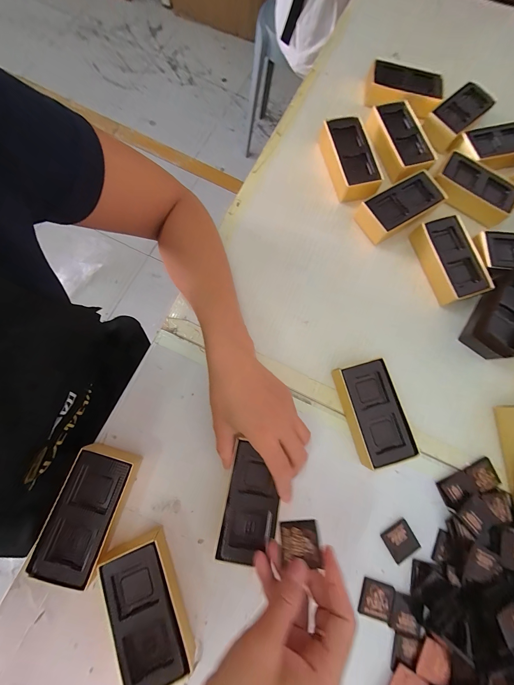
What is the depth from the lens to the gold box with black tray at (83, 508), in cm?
26.8
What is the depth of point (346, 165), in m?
0.364
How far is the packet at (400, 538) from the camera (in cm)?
29.3
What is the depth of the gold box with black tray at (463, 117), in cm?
40.7
